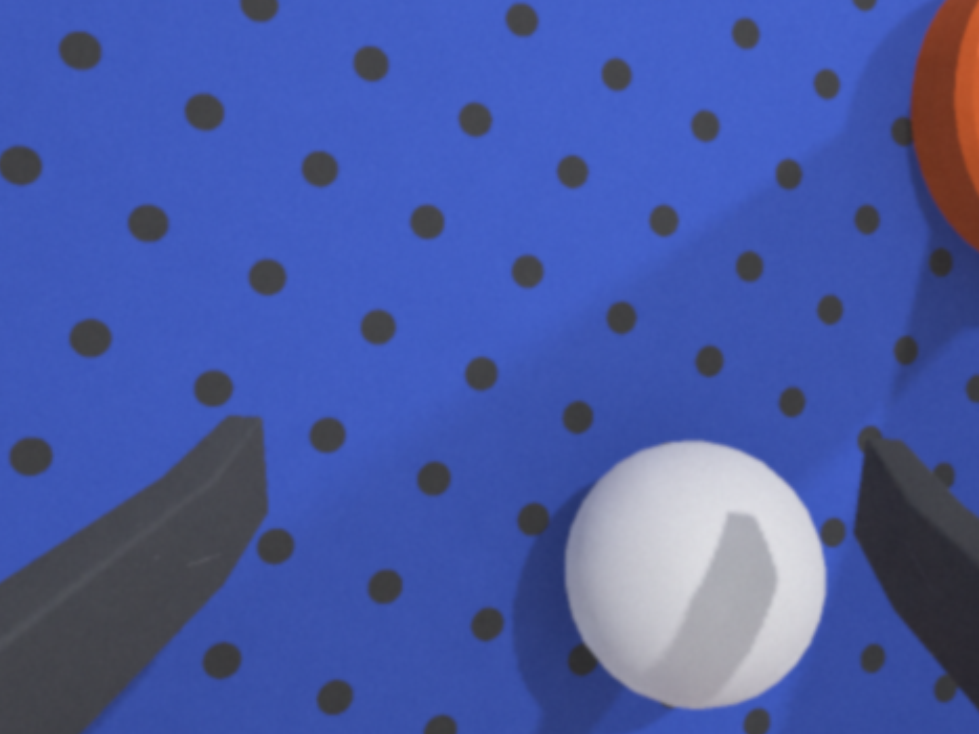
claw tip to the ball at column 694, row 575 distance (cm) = 4.3
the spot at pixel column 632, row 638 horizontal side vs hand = right
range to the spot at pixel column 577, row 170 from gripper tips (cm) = 9.4
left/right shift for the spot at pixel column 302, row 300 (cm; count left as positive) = +5.8
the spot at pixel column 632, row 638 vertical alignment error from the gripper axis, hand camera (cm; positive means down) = +4.4
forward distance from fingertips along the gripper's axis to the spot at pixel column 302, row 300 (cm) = 5.7
